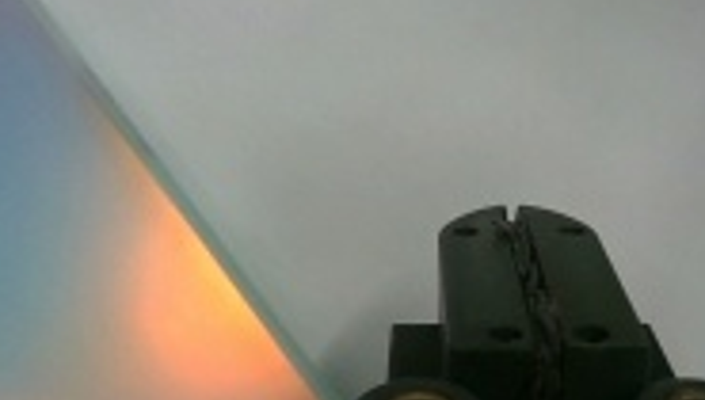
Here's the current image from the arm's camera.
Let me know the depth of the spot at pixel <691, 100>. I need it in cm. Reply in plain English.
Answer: The spot at pixel <691, 100> is at a depth of 15.7 cm.
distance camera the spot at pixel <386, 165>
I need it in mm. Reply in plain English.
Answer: The estimated depth of the spot at pixel <386, 165> from the camera is 148 mm.
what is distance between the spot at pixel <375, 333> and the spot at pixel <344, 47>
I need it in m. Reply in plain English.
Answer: The spot at pixel <344, 47> lies at a distance from the spot at pixel <375, 333> of about 0.062 m.
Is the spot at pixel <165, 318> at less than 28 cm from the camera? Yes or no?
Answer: Yes
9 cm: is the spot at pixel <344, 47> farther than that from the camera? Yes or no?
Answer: Yes
